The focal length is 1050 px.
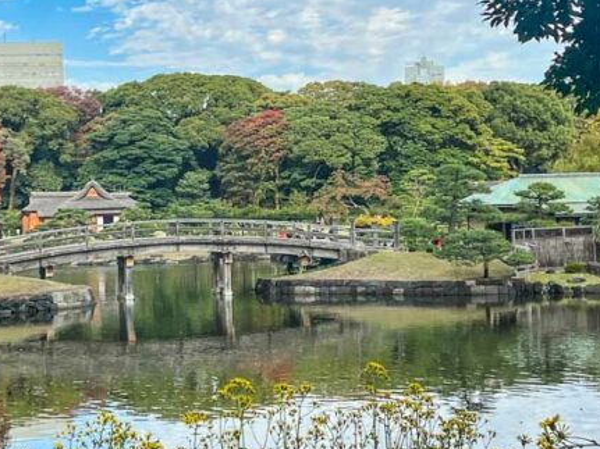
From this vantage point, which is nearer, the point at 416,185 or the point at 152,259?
the point at 416,185

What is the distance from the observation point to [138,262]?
179ft

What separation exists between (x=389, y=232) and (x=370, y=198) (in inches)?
461

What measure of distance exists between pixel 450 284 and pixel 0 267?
43.2 ft

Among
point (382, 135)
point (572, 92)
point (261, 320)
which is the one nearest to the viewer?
point (572, 92)

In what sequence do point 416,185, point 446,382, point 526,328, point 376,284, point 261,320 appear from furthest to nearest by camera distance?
point 416,185 → point 376,284 → point 261,320 → point 526,328 → point 446,382

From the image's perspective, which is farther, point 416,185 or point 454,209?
point 416,185

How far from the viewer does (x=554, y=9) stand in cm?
497

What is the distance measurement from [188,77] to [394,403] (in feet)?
171

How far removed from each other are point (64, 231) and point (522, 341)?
16.4 metres

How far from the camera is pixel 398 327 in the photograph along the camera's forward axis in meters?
23.8

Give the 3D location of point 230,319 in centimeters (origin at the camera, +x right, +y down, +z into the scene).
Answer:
(-184, 248, 2749)

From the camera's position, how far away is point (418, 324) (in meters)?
24.3

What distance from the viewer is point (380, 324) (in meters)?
24.6

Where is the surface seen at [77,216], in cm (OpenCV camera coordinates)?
(-927, -35, 4303)

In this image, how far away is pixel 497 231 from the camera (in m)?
34.7

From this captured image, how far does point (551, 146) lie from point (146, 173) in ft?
65.7

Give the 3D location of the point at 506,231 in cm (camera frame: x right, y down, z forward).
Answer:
(682, 23, 3572)

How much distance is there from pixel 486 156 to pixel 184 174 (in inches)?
608

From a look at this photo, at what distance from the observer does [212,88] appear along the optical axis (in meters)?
57.8

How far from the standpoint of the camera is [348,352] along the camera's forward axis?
19.8 metres

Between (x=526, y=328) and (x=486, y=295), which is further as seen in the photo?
(x=486, y=295)

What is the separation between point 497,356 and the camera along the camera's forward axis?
60.6ft
